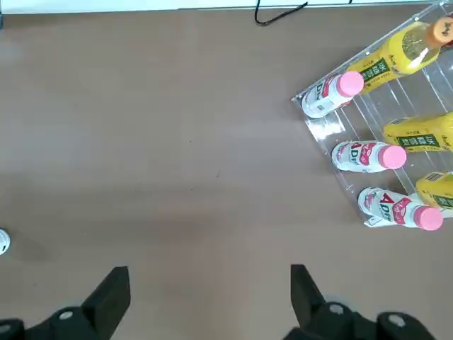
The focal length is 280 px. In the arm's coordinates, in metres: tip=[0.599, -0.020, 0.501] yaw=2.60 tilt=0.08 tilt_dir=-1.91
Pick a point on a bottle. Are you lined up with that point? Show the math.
Bottle: pixel (333, 93)
Spot straight below the gripper: (227, 185)
Gap right in the picture ≈ 0.183 m
Gap up in the picture ≈ 0.172 m
Picture right, in the arm's axes = (cos(yaw), sin(yaw)) = (cos(2.60), sin(2.60)) = (-0.857, 0.516)
Picture up, in the arm's axes = (-sin(yaw), cos(yaw)) = (-0.516, -0.857)
Move = gap right × picture right + gap up × picture up = 0.183 × (-0.857, 0.516) + 0.172 × (-0.516, -0.857) = (-0.246, -0.053) m
Target = tip + move = (0.599, -0.020) + (-0.246, -0.053) = (0.353, -0.073) m
Length of the move = √((-0.246)² + (-0.053)²) = 0.252 m
Lined up (within 0.02 m)? 0.252 ≥ 0.02, so no
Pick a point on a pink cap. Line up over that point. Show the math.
Pink cap: pixel (350, 84)
Spot straight below the gripper: (227, 185)
Gap right in the picture ≈ 0.201 m
Gap up in the picture ≈ 0.180 m
Picture right, in the arm's axes = (cos(yaw), sin(yaw)) = (cos(2.60), sin(2.60)) = (-0.857, 0.516)
Picture up, in the arm's axes = (-sin(yaw), cos(yaw)) = (-0.516, -0.857)
Move = gap right × picture right + gap up × picture up = 0.201 × (-0.857, 0.516) + 0.180 × (-0.516, -0.857) = (-0.265, -0.051) m
Target = tip + move = (0.599, -0.020) + (-0.265, -0.051) = (0.334, -0.071) m
Length of the move = √((-0.265)² + (-0.051)²) = 0.270 m
Lined up to begin with (within 0.02 m)? 0.270 ≥ 0.02, so no
